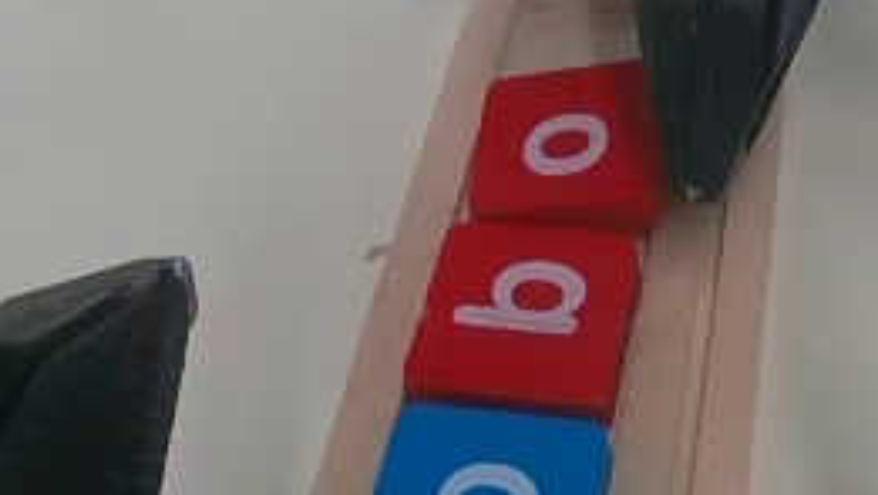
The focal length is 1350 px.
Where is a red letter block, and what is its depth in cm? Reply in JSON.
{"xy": [529, 301], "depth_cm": 19.6}
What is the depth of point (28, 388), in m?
0.07
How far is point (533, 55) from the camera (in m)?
0.25
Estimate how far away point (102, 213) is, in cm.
23.6
